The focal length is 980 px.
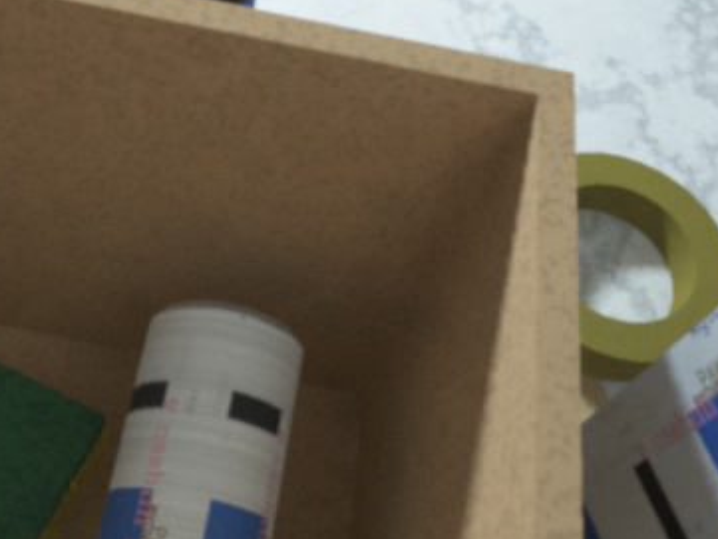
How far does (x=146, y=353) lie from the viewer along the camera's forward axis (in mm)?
316

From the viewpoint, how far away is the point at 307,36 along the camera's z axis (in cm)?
25.3

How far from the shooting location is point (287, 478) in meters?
0.420

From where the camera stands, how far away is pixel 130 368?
16.82 inches

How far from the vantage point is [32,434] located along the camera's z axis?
370 millimetres

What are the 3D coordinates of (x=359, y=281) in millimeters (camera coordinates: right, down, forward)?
(0, 4, 355)

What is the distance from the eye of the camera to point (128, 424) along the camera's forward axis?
0.307 metres

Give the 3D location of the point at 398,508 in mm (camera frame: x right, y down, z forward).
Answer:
(13, 79, 330)

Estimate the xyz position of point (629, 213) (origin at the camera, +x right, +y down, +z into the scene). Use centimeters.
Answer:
(13.8, -2.9, 52.0)

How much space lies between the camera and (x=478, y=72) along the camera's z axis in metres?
0.258

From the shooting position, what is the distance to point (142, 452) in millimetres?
294

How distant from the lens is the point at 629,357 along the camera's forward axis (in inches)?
18.04
